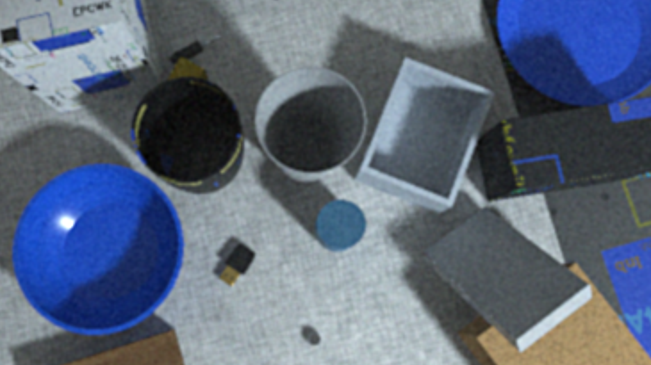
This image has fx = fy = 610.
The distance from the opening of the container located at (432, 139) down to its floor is 0.039 m.
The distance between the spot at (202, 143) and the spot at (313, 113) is 0.094 m.
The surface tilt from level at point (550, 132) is 0 degrees.
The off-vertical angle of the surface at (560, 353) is 90 degrees.
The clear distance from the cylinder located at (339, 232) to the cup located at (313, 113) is 0.019 m.
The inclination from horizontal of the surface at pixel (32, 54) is 90 degrees.
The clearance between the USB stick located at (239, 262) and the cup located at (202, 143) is 0.045 m.
